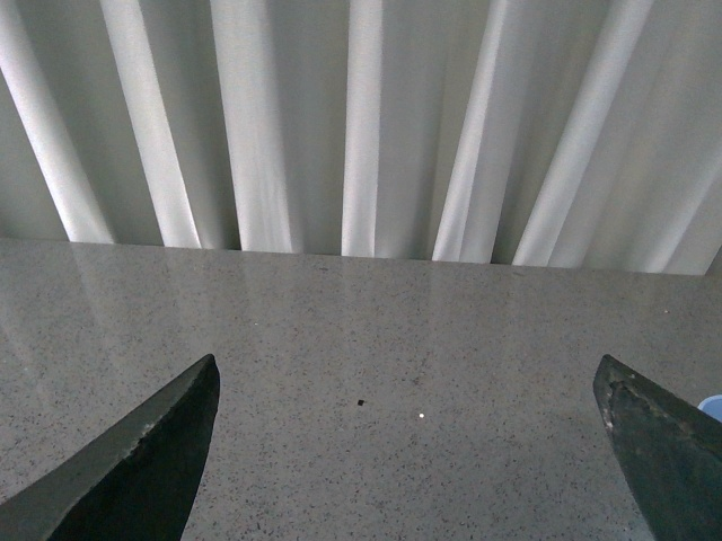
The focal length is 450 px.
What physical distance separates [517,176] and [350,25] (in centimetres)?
29.5

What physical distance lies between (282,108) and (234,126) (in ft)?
0.213

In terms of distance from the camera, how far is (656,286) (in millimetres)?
640

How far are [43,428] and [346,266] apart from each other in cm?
39.7

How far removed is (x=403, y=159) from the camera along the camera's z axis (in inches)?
23.30

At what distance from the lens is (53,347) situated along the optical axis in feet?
1.589

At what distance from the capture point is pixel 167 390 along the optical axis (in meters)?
0.085

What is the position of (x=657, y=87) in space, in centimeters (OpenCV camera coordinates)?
(35.2, -22.6, 52.9)

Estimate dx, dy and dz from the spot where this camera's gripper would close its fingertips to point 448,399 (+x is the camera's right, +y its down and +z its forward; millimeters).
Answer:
(78, 99, 342)

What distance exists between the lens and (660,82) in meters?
0.525

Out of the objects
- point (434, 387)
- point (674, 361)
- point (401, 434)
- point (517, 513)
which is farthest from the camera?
point (674, 361)

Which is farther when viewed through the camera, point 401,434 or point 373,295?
point 373,295

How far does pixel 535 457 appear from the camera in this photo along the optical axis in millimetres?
391

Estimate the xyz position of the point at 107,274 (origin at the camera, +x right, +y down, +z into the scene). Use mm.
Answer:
(-345, -4, 612)

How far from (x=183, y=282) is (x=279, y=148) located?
22.0 centimetres

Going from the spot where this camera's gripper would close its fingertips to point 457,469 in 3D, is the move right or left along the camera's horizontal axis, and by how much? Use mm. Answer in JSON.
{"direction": "right", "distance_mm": 73}

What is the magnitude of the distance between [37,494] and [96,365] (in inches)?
18.40

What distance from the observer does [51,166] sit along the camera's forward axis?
0.600m

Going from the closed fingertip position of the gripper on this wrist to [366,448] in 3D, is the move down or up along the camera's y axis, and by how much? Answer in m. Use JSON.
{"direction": "down", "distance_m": 0.128}

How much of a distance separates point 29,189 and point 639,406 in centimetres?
79.0

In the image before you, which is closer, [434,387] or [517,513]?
[517,513]

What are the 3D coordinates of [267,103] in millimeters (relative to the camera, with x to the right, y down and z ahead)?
(-110, -208, 535)

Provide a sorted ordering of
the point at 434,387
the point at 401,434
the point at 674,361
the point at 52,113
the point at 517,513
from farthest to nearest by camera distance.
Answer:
the point at 52,113
the point at 674,361
the point at 434,387
the point at 401,434
the point at 517,513

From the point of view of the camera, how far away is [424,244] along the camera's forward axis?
2.264 ft

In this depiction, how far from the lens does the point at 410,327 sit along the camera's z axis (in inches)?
21.19

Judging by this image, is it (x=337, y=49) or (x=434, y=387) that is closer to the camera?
(x=434, y=387)

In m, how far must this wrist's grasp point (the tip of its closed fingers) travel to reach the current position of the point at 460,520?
0.298
